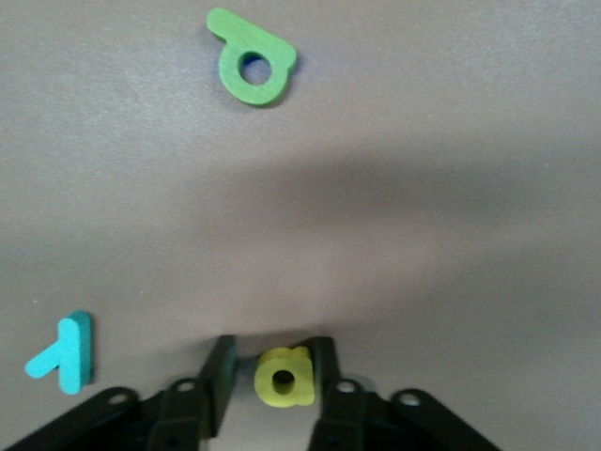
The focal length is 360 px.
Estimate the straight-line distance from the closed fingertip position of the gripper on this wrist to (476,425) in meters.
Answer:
0.096

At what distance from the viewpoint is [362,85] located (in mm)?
134

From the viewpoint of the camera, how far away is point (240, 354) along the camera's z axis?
6.16 inches

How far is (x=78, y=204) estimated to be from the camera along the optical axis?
0.466ft

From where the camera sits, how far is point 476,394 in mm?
162

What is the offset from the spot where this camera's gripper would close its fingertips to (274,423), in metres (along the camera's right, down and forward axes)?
(-0.002, 0.030, 0.000)

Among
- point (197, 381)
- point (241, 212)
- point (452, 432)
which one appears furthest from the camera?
point (241, 212)

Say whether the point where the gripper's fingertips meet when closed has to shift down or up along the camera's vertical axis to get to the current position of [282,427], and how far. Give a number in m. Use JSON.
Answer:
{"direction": "down", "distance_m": 0.031}

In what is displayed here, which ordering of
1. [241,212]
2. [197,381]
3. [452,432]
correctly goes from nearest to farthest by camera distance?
1. [452,432]
2. [197,381]
3. [241,212]

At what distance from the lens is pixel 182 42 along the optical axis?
0.130 metres

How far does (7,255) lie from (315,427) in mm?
140

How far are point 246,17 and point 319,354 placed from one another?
128mm

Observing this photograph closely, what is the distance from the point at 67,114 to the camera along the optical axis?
0.135 metres

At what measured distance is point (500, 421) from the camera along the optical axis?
165 mm

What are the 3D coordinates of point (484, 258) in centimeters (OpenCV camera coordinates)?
(7.4, 1.3, 14.8)

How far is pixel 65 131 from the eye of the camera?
0.136 meters

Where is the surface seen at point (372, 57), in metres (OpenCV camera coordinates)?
(0.025, -0.062, 0.132)

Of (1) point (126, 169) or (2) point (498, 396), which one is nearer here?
(1) point (126, 169)

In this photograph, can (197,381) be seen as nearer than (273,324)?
Yes

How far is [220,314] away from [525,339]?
0.132m

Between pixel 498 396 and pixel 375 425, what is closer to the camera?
pixel 375 425

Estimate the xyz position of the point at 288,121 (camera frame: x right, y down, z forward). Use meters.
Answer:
(-0.005, -0.040, 0.136)

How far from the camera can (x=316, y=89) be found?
134mm

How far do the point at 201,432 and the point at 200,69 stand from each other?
0.118 metres

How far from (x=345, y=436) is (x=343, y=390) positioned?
0.088ft

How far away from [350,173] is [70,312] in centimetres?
13.0

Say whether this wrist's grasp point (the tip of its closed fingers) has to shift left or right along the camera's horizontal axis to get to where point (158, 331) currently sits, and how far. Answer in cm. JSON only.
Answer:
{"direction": "left", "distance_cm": 5.1}
